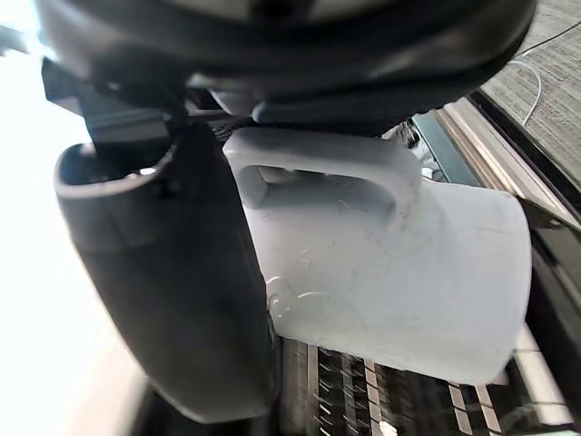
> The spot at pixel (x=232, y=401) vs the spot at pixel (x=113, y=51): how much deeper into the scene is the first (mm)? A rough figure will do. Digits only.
29
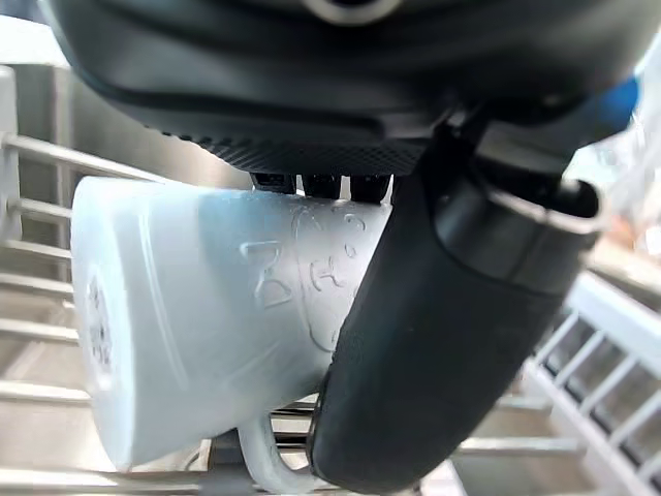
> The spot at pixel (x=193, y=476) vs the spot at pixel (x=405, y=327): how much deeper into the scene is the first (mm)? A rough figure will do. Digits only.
39
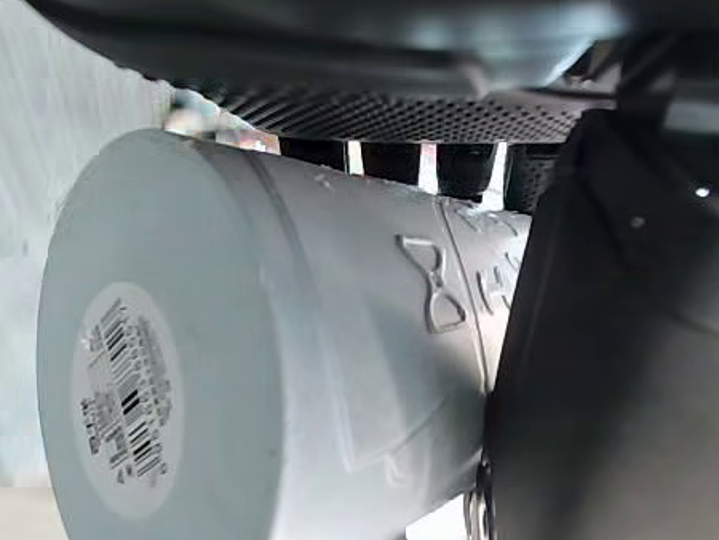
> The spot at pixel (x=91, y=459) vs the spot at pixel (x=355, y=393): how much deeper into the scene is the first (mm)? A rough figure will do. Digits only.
22
